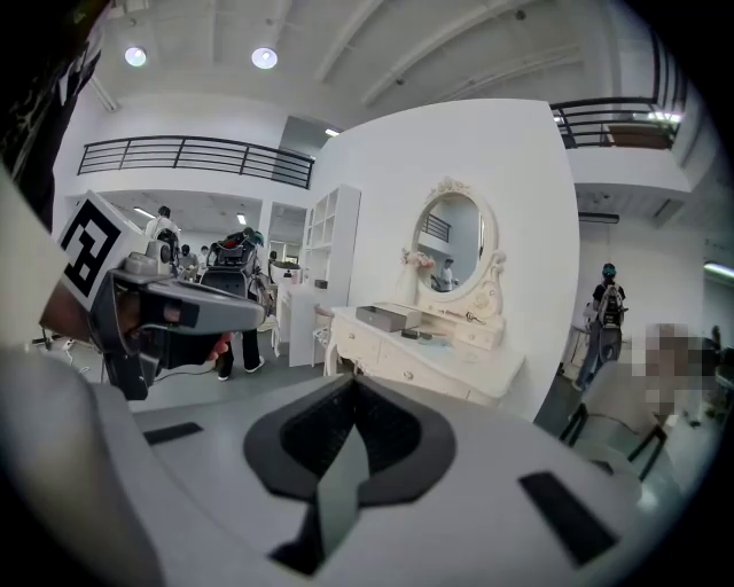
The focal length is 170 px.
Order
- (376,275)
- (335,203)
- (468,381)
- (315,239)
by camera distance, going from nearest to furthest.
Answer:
1. (468,381)
2. (376,275)
3. (335,203)
4. (315,239)

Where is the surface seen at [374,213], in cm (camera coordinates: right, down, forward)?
(12.9, -71.1, 146.8)

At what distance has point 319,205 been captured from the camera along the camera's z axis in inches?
79.06

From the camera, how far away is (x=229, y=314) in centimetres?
12.3

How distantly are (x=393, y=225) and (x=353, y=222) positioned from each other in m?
0.589

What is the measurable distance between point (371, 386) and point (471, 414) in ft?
0.174

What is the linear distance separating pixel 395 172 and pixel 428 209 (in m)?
0.535

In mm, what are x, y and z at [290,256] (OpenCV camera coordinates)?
(-1659, -885, 3943)

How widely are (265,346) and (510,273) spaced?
232.3 cm

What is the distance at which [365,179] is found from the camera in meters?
1.615

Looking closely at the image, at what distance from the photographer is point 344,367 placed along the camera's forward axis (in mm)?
1694

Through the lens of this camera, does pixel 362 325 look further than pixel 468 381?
Yes

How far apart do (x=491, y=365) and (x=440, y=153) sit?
1197 millimetres

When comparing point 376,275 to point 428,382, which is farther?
point 376,275

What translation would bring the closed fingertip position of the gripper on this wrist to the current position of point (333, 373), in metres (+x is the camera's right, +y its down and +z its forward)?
(-0.182, 0.512, 1.043)

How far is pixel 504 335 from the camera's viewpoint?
0.629 m

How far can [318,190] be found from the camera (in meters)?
2.874

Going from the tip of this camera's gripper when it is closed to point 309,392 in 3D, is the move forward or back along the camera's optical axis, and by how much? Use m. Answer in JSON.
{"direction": "back", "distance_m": 0.026}

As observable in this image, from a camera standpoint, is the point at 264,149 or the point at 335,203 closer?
the point at 335,203

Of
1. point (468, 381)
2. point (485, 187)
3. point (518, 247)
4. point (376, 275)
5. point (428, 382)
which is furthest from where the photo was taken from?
point (376, 275)

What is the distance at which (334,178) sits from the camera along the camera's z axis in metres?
2.328

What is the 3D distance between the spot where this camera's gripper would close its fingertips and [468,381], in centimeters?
45.5

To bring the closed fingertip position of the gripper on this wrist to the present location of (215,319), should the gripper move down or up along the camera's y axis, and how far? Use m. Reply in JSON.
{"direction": "up", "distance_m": 0.032}

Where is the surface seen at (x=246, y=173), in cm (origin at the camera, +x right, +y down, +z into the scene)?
(-231.7, -243.4, 273.4)

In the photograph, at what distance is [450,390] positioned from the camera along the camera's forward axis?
436 mm

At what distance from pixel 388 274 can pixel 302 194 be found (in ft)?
10.573

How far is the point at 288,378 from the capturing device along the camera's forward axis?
55.18 inches
